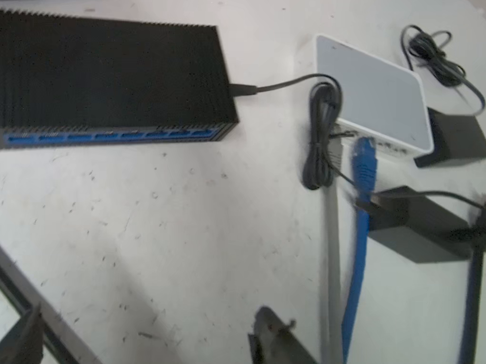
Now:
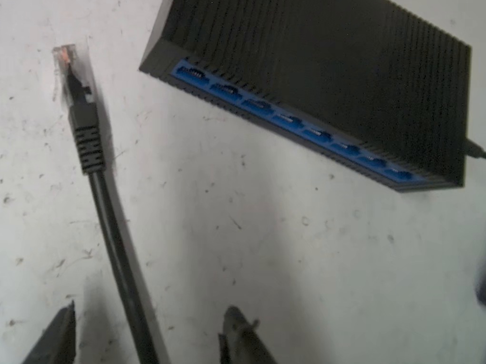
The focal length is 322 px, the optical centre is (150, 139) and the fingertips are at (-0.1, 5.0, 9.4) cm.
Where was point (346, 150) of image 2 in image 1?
[158, 134]
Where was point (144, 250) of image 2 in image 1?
[36, 276]
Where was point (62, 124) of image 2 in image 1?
out of view
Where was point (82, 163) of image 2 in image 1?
out of view
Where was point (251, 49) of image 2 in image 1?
[49, 104]
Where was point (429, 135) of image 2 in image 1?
[204, 99]
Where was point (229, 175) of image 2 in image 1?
[84, 191]
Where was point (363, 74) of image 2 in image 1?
[140, 81]
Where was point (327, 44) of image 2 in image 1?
[106, 74]
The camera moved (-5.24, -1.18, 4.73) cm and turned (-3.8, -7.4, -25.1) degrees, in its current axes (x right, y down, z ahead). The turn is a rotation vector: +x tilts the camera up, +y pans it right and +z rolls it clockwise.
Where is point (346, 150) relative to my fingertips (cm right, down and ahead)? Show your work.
In image 1: (158, 134)
Lens distortion: small
Without the rotation = (158, 134) rotated by (3.8, 7.4, 25.1) degrees = (205, 126)
Disparity in x = 205 - 346 = -141 px
Pixels from centre = 205 - 150 = 55 px
Depth = (focal length * move right - pixels from centre * move ahead) / disparity = (322 * (-5.24) - 55 * 4.73) / (-141) = (-1687.28 - 260.15) / (-141) = -1947.43 / (-141) = 13.8 cm
Right of the camera = (x - centre x) * depth / focal length = (346 - 150) * 13.8 / 322 = 8.4 cm
Down from the camera = (y - centre y) * depth / focal length = (150 - 139) * 13.8 / 322 = 0.5 cm
Offset = (right, down, depth) - fingertips = (8.4, 0.5, 13.8) - (-0.1, 5.0, 9.4) = (8.5, -4.5, 4.4) cm
Between the fingers? no
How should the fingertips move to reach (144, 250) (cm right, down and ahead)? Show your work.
In image 1: (36, 276)
Lens distortion: small
Without the rotation = (36, 276) rotated by (3.8, 7.4, 25.1) degrees = (42, 198)
Disparity in x = 42 - 144 = -102 px
Pixels from centre = 42 - 150 = -108 px
Depth = (focal length * move right - pixels from centre * move ahead) / disparity = (322 * (-5.24) - (-108) * 4.73) / (-102) = (-1687.28 - (-510.84)) / (-102) = -1176.44 / (-102) = 11.5 cm
Right of the camera ≈ -0.2 cm
Down from the camera ≈ 3.7 cm
Offset = (right, down, depth) - fingertips = (-0.2, 3.7, 11.5) - (-0.1, 5.0, 9.4) = (-0.1, -1.3, 2.1) cm
Between the fingers? no
